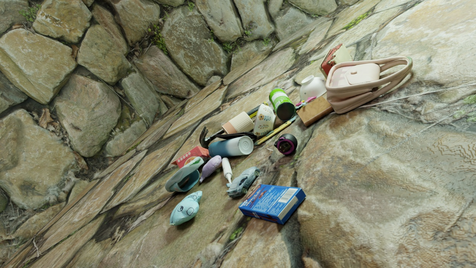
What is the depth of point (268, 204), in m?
0.76
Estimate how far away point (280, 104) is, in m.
1.23
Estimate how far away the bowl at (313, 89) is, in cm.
124.0
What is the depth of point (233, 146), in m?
1.19
